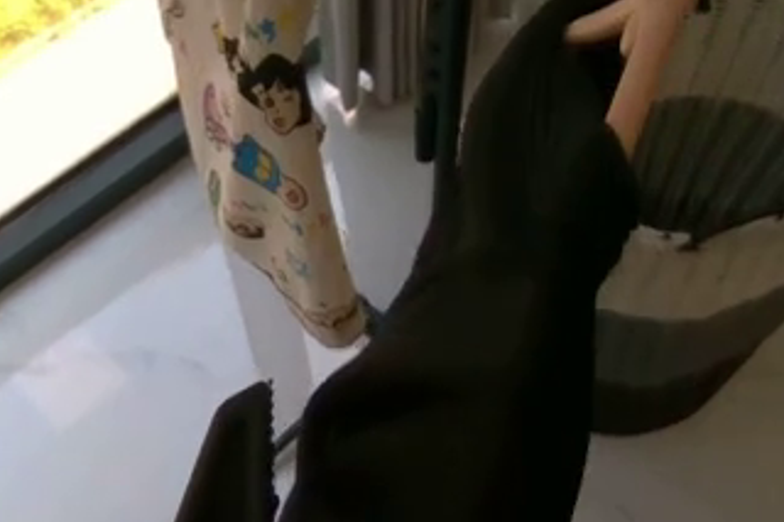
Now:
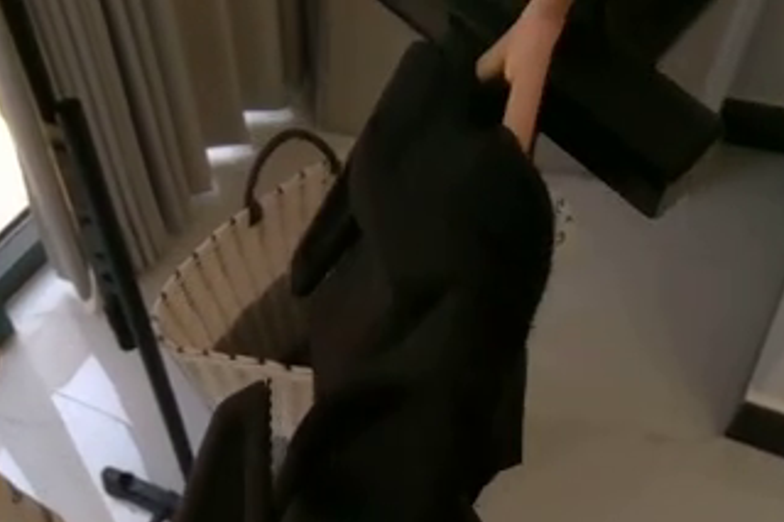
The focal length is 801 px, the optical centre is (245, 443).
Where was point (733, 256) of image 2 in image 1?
out of view
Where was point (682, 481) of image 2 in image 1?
out of view
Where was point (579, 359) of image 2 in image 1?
out of view
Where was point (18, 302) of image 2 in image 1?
hidden
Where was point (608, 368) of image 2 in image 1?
out of view
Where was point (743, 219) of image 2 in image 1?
out of view
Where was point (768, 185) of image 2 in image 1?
out of view
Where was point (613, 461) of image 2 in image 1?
out of view
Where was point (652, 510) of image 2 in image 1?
out of view
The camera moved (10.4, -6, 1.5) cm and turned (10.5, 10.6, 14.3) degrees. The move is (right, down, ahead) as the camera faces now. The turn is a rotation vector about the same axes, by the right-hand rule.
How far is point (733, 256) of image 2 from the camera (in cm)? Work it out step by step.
In image 1: out of view, so can't triangulate
Estimated depth ≈ 147.4 cm
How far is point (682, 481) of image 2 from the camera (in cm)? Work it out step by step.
In image 1: out of view, so can't triangulate
Estimated depth ≈ 122.4 cm
